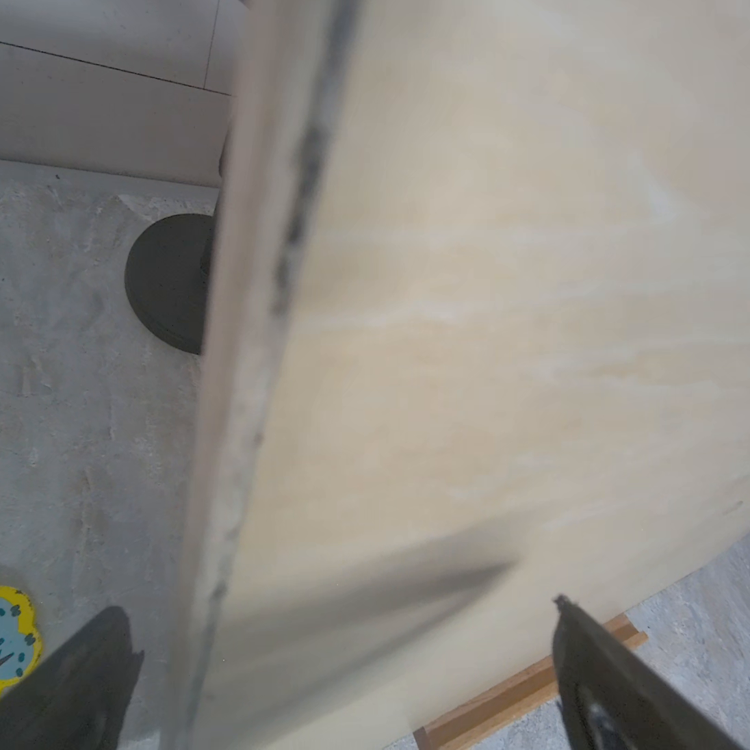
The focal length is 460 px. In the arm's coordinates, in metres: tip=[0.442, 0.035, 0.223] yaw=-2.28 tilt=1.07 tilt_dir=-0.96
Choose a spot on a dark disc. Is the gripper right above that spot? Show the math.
Dark disc: at (168, 280)
Going straight down, the gripper lands at: (345, 619)
Error right in the picture ≈ -0.056 m
Error up in the picture ≈ 0.214 m
Picture right, in the arm's axes = (cos(yaw), sin(yaw)) = (cos(-2.28), sin(-2.28)) = (-0.651, -0.759)
Picture up, in the arm's axes = (-sin(yaw), cos(yaw)) = (0.759, -0.651)
Move = error right × picture right + error up × picture up = -0.056 × (-0.651, -0.759) + 0.214 × (0.759, -0.651) = (0.199, -0.097) m
Target = tip + move = (0.442, 0.035) + (0.199, -0.097) = (0.641, -0.062) m
Distance to move = √(0.199² + (-0.097)²) = 0.221 m
Lined up (within 0.02 m)? 0.221 ≥ 0.02, so no
